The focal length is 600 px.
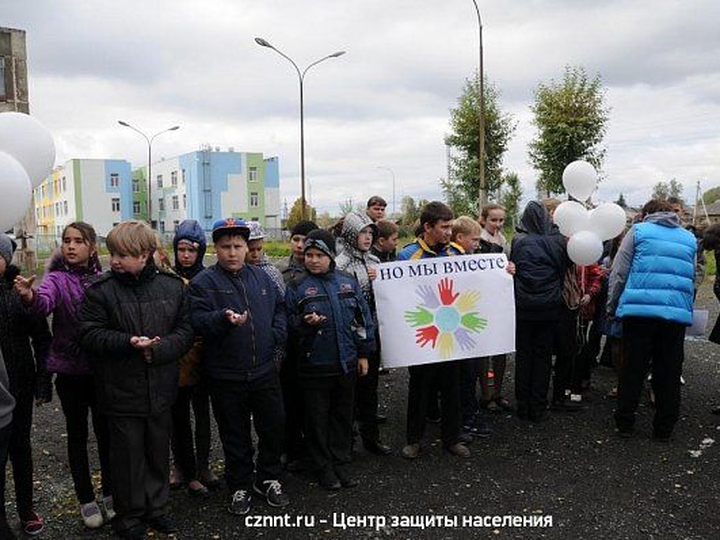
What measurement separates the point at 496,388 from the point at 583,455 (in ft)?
4.55

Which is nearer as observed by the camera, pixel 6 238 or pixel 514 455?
pixel 6 238

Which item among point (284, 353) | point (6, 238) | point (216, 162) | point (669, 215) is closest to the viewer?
point (6, 238)

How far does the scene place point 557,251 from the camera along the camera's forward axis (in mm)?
5571

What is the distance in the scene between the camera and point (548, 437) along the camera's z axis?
524cm

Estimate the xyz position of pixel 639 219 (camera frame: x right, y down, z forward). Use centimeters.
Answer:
(291, -53, 624)

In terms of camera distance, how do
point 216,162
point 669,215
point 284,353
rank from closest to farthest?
point 284,353 → point 669,215 → point 216,162

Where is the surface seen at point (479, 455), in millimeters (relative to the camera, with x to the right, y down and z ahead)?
(977, 1515, 4908)

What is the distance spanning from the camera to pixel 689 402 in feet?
20.1

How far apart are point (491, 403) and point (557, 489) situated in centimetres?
189

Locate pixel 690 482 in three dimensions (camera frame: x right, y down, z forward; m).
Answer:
(2.37, 1.52, 4.28)

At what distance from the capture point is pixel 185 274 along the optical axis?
446 cm

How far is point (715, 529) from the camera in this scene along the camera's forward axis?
11.9 feet

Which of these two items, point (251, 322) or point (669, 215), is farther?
point (669, 215)

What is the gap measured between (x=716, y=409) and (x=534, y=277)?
7.47 feet

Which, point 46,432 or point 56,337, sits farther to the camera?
point 46,432

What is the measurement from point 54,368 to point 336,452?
1999 millimetres

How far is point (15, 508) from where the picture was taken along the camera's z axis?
4.10m

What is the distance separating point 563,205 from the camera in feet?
18.5

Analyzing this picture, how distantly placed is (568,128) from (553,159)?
47.5 inches

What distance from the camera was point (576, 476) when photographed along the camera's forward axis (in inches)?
174

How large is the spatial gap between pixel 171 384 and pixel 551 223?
379cm

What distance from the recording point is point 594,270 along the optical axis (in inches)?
246
